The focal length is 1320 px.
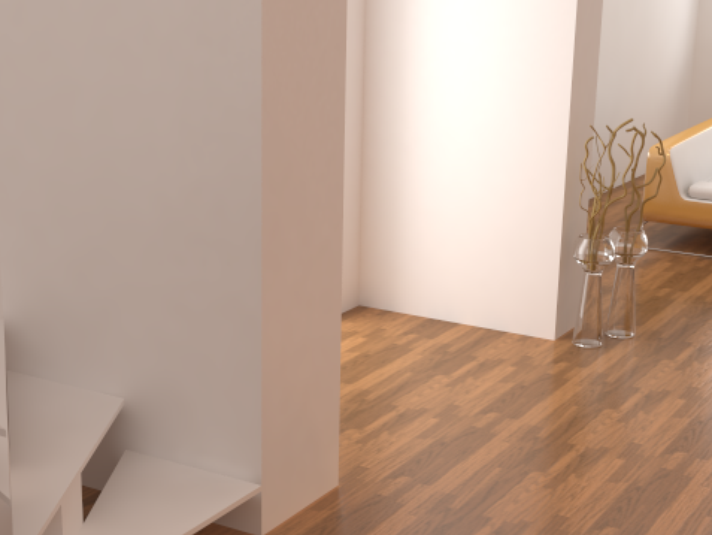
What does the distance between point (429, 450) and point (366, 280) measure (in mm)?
2028

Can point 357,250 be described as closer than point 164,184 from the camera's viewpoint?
No

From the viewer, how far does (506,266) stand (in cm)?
662

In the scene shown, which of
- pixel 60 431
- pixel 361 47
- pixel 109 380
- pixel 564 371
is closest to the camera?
pixel 60 431

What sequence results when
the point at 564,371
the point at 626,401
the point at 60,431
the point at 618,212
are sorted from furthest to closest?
the point at 618,212, the point at 564,371, the point at 626,401, the point at 60,431

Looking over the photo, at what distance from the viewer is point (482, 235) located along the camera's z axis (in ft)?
21.8

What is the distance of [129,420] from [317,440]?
2.15ft

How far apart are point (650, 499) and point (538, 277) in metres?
1.98

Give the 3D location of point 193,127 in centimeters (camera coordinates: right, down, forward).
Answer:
(-51, -44, 417)

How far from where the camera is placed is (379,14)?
6.69 metres

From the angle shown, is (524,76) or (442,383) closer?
(442,383)

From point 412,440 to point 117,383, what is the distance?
4.21ft

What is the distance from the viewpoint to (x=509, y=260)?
21.7ft

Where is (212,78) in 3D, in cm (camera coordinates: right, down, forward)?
(-44, -58, 410)

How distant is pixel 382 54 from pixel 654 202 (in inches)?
98.9

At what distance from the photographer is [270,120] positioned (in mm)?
4080

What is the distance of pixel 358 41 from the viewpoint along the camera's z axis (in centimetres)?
671

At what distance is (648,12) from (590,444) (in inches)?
243

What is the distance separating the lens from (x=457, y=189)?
21.9 ft

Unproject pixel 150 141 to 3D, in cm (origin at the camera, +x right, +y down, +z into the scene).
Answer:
(-66, -40, 427)

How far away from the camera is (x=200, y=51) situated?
4.10m

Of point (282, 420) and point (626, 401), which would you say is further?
point (626, 401)

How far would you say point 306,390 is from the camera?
4504 millimetres
